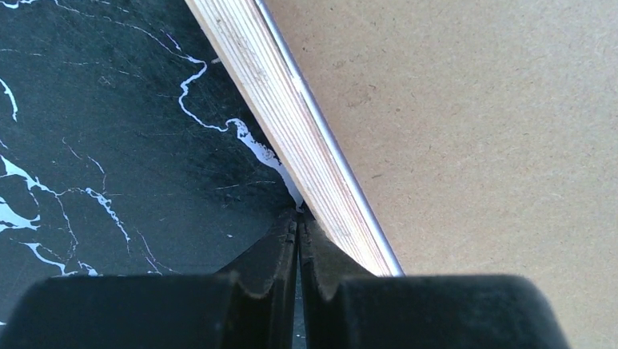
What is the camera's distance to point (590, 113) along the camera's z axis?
15.1 centimetres

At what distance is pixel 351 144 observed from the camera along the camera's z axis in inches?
5.29

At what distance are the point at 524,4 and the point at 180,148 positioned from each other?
0.133m

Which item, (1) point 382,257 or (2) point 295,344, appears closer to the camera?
(2) point 295,344

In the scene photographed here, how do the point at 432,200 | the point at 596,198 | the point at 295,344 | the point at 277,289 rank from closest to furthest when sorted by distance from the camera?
the point at 277,289 → the point at 295,344 → the point at 432,200 → the point at 596,198

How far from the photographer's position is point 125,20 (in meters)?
0.101

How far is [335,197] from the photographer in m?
0.129

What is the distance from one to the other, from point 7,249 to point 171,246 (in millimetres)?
59

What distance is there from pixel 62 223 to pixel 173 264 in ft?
0.147

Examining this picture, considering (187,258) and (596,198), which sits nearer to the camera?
(187,258)

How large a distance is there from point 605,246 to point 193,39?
23.8 cm

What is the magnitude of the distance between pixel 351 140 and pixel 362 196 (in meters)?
0.023

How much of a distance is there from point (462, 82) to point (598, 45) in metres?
0.058

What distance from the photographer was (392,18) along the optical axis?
0.375 ft

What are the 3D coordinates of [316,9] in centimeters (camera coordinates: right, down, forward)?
(0.3, -5.2, 10.8)

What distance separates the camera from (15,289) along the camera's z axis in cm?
13.5

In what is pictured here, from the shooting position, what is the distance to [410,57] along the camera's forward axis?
0.123m

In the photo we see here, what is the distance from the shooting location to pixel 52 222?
4.94 inches

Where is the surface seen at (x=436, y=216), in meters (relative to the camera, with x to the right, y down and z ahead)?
(0.059, 0.020, 0.161)

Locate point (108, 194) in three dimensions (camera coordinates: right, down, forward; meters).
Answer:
(-0.074, 0.007, 0.125)

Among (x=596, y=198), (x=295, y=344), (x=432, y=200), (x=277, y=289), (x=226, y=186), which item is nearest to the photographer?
(x=277, y=289)

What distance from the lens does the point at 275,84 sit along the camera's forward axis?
0.349 ft

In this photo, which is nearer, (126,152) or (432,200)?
(126,152)
